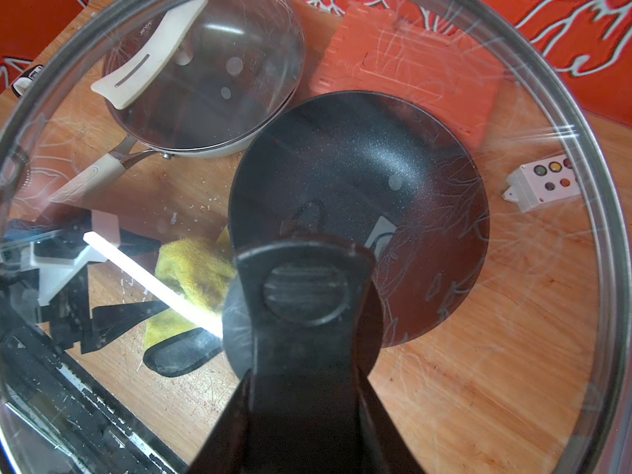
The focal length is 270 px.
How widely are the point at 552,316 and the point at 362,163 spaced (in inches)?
12.36

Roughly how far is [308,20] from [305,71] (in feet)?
0.631

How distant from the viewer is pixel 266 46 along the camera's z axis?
17.38 inches

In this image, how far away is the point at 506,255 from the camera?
0.390m

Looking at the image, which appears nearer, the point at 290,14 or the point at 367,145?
the point at 367,145

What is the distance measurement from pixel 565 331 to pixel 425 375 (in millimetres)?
189

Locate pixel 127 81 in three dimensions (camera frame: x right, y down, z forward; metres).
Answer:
(-0.231, -0.177, 0.309)

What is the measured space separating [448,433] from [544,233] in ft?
0.947

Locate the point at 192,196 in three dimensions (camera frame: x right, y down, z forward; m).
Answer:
(-0.205, -0.062, 0.428)

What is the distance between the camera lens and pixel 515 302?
0.373m

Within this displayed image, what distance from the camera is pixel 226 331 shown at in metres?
0.089

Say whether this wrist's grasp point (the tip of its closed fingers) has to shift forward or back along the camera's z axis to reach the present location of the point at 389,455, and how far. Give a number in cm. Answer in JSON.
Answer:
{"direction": "back", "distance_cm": 3.4}

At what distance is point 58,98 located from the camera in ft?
0.390

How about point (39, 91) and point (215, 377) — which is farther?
point (215, 377)

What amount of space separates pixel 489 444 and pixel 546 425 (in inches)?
2.83

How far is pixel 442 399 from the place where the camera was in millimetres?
344

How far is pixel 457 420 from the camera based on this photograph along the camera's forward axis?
1.110ft

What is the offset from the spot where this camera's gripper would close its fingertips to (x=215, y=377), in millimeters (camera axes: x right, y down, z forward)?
(-133, 128, 260)

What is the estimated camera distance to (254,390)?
73 millimetres

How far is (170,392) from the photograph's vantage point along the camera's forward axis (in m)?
0.353

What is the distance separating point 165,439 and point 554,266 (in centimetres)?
56.5

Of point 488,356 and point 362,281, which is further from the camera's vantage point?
point 488,356

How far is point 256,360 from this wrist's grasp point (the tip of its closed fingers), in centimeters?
3.0

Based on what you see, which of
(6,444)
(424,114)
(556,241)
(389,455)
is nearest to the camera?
(389,455)

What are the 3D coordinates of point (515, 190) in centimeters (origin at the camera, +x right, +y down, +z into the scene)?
(29.5, -6.5, 40.7)

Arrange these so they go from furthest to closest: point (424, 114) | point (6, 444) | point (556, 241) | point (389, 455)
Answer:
point (556, 241), point (424, 114), point (6, 444), point (389, 455)

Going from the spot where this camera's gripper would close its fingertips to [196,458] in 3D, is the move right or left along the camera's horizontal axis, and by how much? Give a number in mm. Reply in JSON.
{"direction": "left", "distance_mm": 24}
